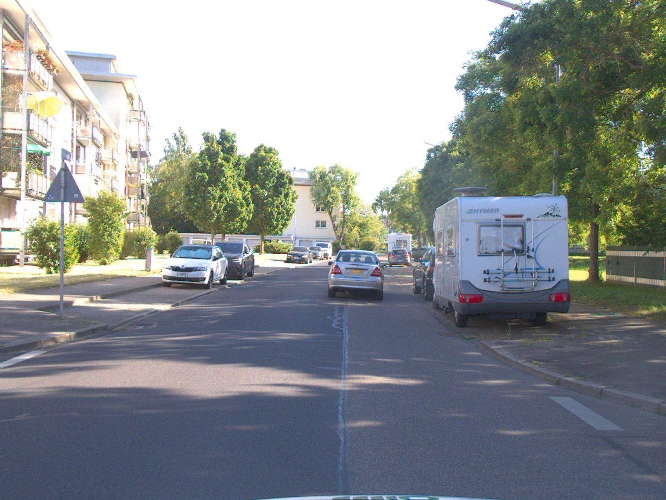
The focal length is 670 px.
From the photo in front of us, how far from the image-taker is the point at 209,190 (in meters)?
51.2

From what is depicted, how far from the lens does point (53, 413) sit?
617 cm

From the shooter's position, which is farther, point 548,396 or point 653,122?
point 653,122

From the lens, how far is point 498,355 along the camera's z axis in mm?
10596

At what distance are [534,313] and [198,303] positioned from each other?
879cm

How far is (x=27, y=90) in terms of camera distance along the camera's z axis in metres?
32.8

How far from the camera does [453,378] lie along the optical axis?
825 centimetres

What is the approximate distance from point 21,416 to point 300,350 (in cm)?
452

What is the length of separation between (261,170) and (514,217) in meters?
59.5

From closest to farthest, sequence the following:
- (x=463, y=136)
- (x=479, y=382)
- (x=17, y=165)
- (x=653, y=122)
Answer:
(x=479, y=382) < (x=653, y=122) < (x=463, y=136) < (x=17, y=165)

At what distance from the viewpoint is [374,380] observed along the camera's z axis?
7782 millimetres

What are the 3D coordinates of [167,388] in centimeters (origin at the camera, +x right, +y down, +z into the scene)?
(-174, 139, 711)

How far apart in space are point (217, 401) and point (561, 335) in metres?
7.89

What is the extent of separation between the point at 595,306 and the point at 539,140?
4.22 meters

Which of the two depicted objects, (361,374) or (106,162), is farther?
(106,162)

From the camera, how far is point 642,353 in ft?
32.2

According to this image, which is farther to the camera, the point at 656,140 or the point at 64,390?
the point at 656,140

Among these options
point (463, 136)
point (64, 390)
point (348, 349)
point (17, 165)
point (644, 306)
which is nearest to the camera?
point (64, 390)

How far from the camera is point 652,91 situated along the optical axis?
16.2 m

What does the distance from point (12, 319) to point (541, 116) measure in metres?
12.7

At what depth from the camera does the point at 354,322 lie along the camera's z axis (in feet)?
46.2

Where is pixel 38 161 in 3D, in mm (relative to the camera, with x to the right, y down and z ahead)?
(-16227, -4624, 37458)

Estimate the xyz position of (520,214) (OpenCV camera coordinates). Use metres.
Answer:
(3.75, -0.67, 13.38)
